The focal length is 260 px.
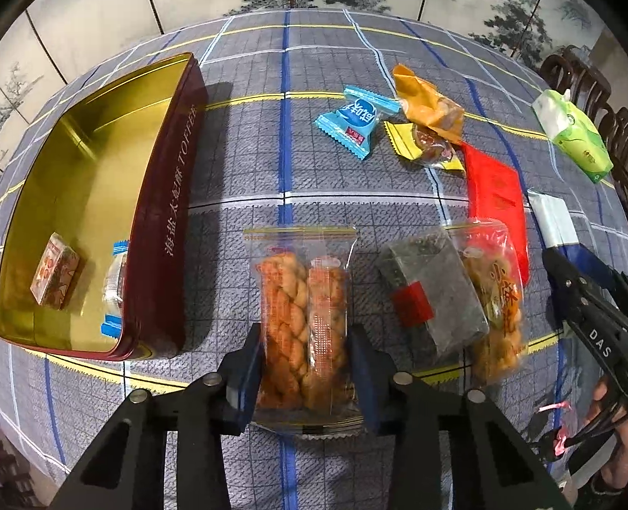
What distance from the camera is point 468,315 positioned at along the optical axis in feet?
0.334

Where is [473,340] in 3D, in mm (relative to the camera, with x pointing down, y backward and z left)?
(40, -101, -78)

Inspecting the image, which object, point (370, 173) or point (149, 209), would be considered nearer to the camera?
point (149, 209)

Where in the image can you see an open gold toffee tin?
(82, 179)

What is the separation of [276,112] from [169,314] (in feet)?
0.540

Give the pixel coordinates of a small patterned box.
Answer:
(55,274)

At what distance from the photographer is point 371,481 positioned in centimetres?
9.4

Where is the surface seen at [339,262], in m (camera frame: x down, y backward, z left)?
(0.003, -0.117, -0.012)

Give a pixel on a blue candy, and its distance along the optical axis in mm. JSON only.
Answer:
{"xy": [351, 123], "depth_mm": 152}

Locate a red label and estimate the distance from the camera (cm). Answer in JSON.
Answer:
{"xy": [413, 305], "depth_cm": 10.8}

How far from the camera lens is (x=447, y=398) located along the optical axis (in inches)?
2.62

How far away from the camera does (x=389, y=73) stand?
8.28 inches

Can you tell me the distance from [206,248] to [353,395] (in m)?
0.110

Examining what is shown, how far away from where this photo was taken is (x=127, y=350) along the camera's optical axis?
76 millimetres

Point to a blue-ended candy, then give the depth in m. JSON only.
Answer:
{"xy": [117, 278], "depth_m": 0.108}

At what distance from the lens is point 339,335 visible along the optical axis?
0.344 feet

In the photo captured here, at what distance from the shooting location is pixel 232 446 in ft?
0.325

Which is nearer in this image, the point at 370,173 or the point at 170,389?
the point at 170,389

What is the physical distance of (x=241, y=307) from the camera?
0.127 metres

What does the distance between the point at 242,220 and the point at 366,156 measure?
94 millimetres

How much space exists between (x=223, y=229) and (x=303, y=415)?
0.109 meters

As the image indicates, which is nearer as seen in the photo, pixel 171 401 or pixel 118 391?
pixel 171 401
